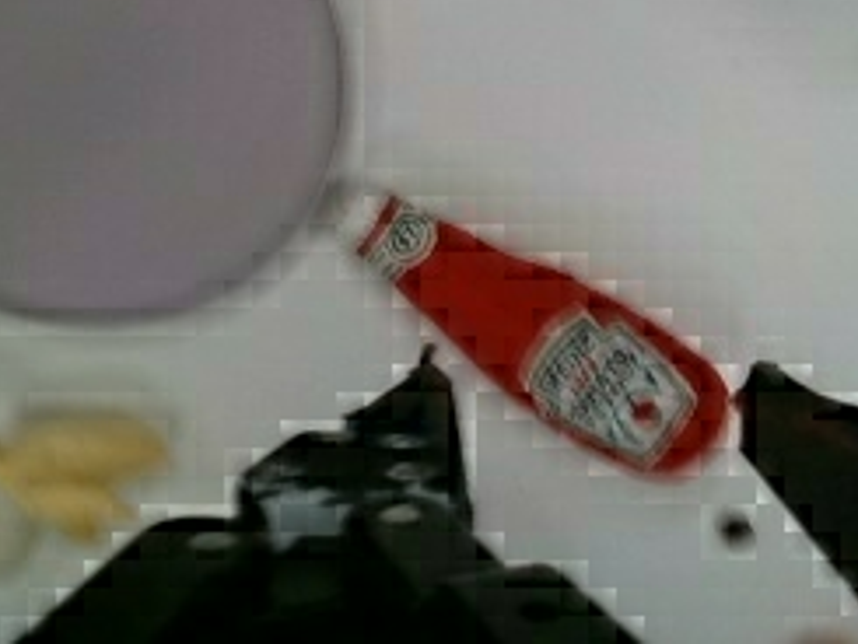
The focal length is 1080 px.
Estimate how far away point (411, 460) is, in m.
0.126
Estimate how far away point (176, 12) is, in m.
0.505
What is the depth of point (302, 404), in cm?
53.1
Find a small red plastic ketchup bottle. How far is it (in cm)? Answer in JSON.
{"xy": [572, 351], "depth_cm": 50.5}
